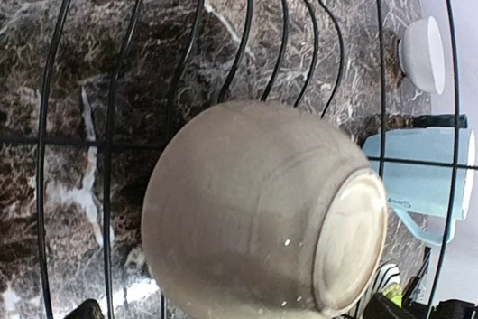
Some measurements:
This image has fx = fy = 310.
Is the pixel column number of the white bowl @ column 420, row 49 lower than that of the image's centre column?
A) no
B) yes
A
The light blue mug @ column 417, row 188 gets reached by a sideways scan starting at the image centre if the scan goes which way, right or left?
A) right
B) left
A
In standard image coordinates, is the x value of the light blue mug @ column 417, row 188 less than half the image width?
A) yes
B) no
B
